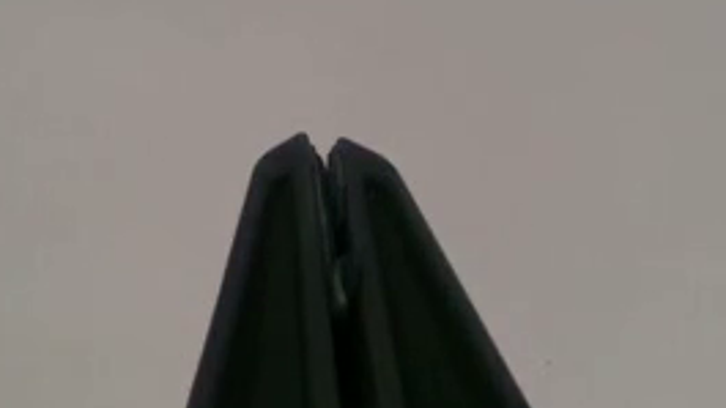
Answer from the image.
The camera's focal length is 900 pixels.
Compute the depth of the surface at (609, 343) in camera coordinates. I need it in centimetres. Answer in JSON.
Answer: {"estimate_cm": 36.3}
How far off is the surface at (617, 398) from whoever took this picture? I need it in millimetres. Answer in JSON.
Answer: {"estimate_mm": 347}
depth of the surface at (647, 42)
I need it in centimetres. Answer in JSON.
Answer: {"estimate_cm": 50.6}
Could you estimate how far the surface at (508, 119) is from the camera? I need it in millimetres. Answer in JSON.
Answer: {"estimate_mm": 453}
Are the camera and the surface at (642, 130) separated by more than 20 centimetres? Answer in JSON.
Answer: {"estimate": true}
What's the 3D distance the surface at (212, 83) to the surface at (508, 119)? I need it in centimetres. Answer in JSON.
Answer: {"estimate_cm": 15.0}
